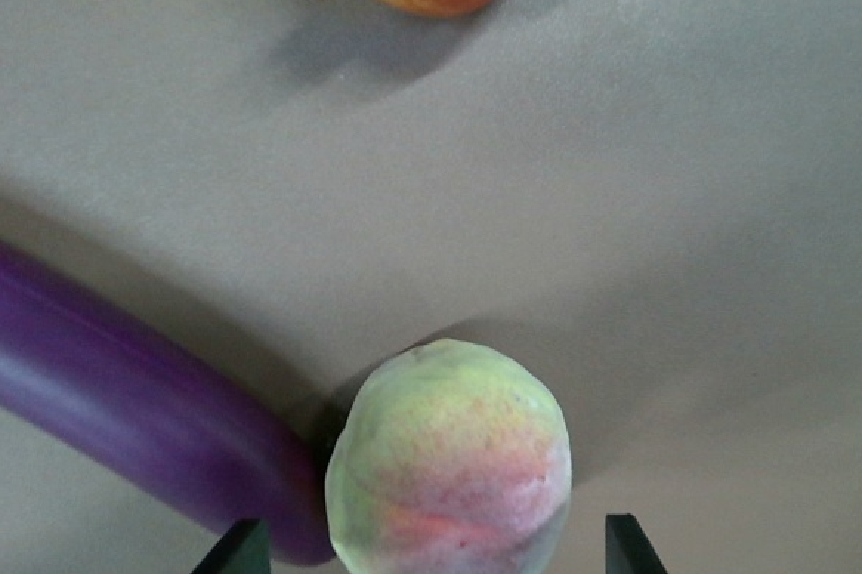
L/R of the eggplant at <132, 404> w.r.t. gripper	left
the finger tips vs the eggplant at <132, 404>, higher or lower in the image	lower
